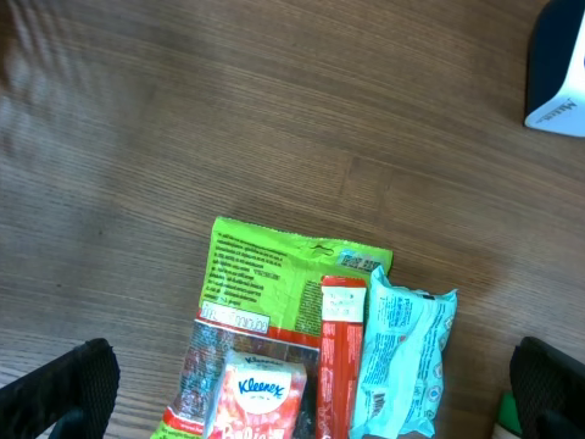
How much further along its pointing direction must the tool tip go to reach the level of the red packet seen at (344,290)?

0.17 meters more.

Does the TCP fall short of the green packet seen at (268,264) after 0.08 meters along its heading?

Yep.

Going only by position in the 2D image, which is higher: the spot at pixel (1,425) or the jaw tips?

In the 2D image, the jaw tips appear higher than the spot at pixel (1,425).

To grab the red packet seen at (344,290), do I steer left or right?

Hmm, right.

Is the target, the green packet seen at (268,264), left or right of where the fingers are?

Left!

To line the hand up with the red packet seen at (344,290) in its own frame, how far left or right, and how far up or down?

The sideways and vertical offset from the gripper's axis to the red packet seen at (344,290) is 0.02 meters to the right and 0.10 meters down.

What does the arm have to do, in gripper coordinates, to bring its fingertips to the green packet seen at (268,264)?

Move the gripper 0.03 meters to the left, 0.08 meters down and 0.17 meters forward.

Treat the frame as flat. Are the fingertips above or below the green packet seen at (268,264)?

In the frame, the fingertips are below the green packet seen at (268,264).

